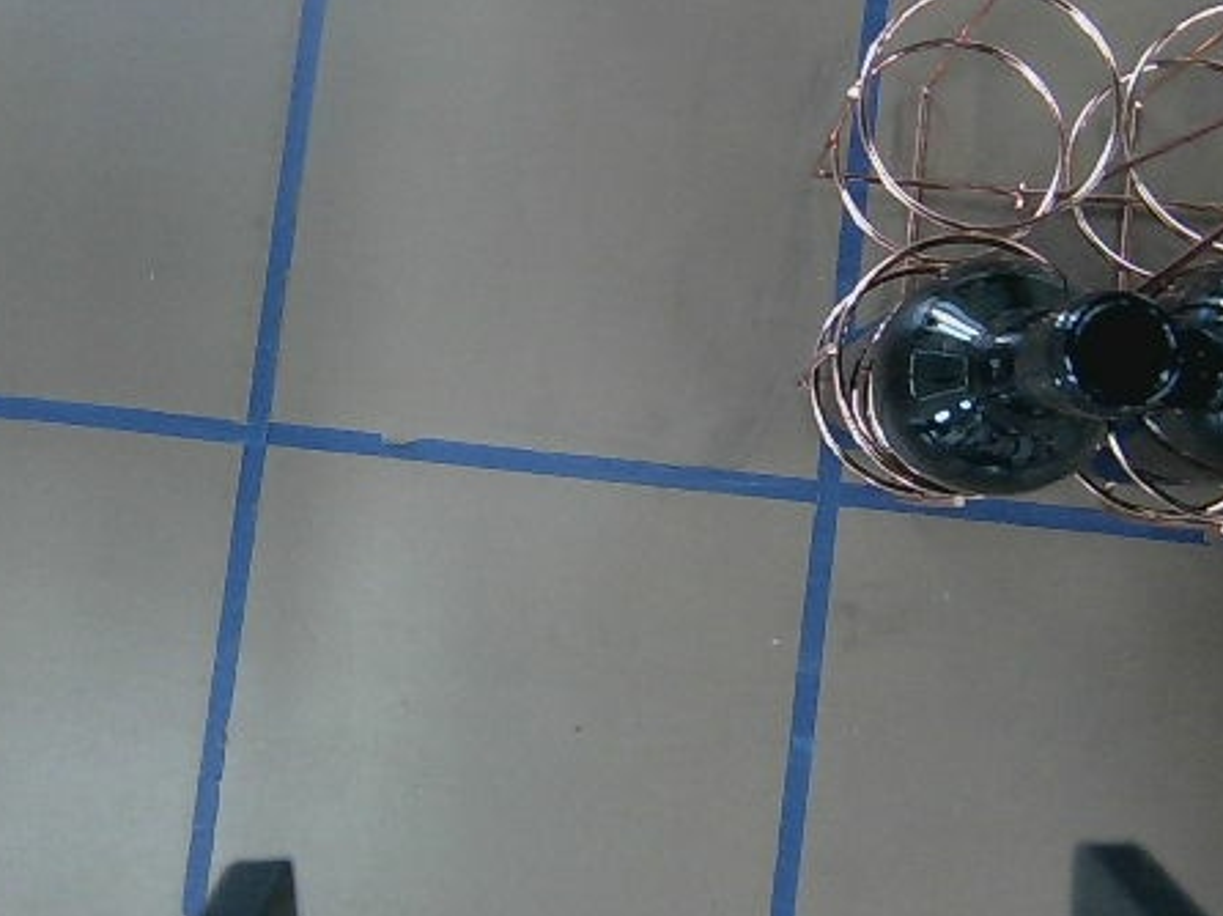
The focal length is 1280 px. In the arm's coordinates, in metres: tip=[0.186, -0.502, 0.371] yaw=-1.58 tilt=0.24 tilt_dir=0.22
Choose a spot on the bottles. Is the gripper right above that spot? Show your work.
Bottles: pixel (988, 385)
Spot straight below the gripper: (667, 654)
Offset right in the image ~ 0.089 m
Offset up in the image ~ 0.085 m
Image right, in the arm's axes = (cos(yaw), sin(yaw)) = (cos(-1.58), sin(-1.58)) = (-0.009, -1.000)
Image up, in the arm's axes = (-sin(yaw), cos(yaw)) = (1.000, -0.009)
Move = offset right * image right + offset up * image up = 0.089 * (-0.009, -1.000) + 0.085 * (1.000, -0.009) = (0.084, -0.090) m
Goal = tip + move = (0.186, -0.502) + (0.084, -0.090) = (0.270, -0.592) m
Length of the move = sqrt(0.084**2 + (-0.090)**2) = 0.123 m
Lined up (within 0.02 m)? 0.123 >= 0.02, so no
